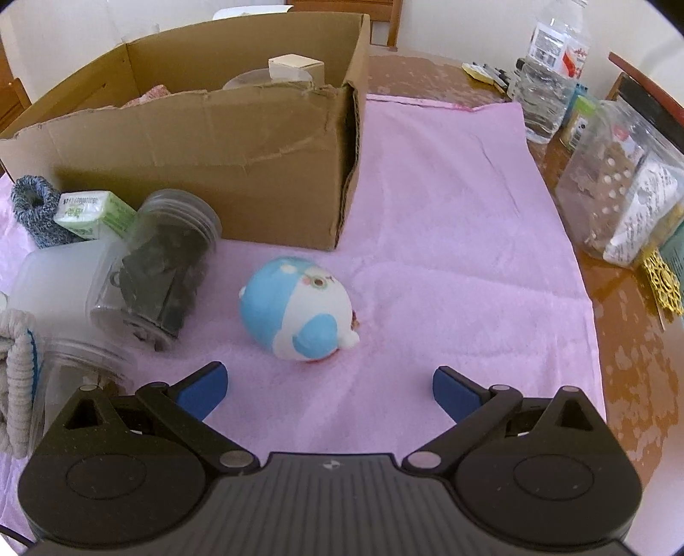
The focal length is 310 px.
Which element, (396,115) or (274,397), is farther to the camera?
(396,115)

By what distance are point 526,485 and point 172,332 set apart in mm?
151

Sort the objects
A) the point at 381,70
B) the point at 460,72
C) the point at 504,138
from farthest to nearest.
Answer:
the point at 460,72
the point at 381,70
the point at 504,138

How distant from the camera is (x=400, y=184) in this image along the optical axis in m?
0.23

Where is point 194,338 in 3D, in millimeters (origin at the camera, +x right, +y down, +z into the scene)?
(-73, 25, 159)

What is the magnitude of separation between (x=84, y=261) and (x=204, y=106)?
109 millimetres

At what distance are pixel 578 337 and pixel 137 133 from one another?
0.926 feet

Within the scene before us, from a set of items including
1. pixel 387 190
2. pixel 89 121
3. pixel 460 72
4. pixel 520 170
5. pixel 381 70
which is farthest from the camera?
pixel 460 72

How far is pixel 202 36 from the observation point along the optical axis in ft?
0.78

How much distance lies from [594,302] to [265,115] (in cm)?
24.8

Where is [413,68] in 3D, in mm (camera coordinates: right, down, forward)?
(131, -359, 403)

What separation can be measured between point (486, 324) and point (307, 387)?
106 mm

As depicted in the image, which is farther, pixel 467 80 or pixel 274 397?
pixel 467 80

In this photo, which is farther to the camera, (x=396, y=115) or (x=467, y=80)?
(x=467, y=80)

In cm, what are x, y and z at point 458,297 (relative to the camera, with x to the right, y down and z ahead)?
(7.5, 0.2, 17.6)

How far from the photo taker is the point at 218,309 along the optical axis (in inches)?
6.67

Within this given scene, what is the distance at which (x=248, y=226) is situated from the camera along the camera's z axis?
0.582ft

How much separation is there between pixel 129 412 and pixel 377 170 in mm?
228

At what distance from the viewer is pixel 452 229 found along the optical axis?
8.05 inches

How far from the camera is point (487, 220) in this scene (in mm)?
212

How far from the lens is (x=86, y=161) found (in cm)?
13.4

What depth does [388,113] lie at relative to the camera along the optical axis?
0.956ft

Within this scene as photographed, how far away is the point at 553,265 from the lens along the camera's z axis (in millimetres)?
192
